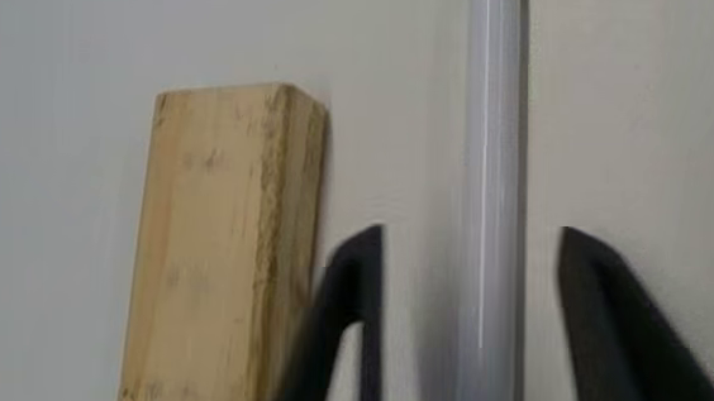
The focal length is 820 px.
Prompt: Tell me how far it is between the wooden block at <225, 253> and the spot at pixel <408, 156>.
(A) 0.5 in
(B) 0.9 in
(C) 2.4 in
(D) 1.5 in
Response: D

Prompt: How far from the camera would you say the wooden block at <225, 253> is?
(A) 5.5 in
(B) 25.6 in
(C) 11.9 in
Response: A

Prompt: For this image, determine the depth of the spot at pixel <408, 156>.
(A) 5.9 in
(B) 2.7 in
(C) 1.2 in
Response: A

